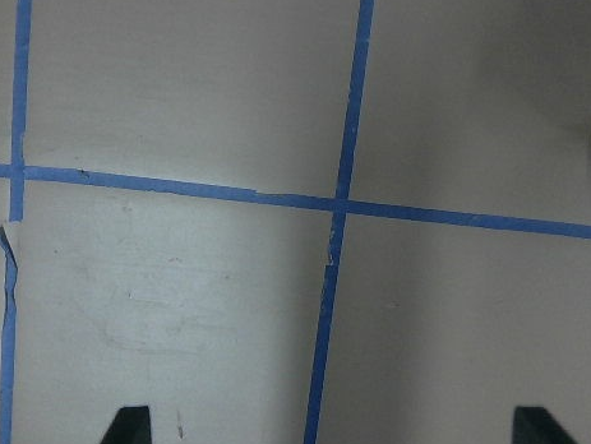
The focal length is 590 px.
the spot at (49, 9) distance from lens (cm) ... 41.1
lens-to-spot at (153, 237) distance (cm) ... 44.2
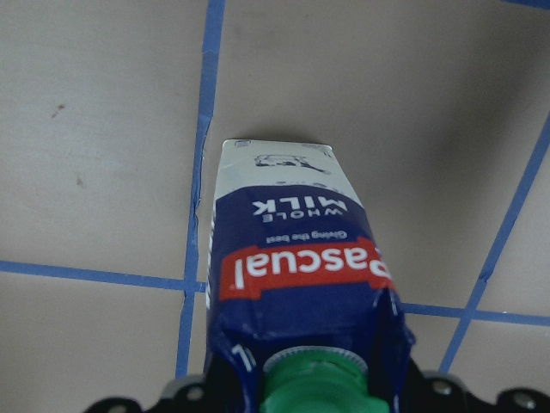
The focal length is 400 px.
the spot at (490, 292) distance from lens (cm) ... 33.6
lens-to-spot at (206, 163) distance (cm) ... 27.7
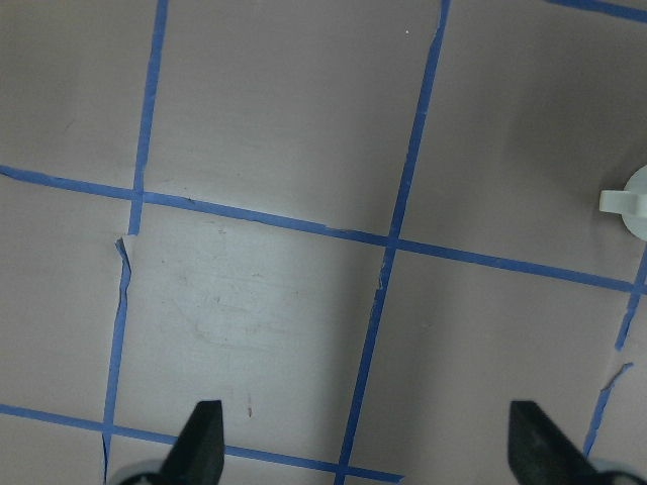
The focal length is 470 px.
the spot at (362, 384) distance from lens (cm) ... 46.2
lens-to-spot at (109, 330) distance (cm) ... 45.3
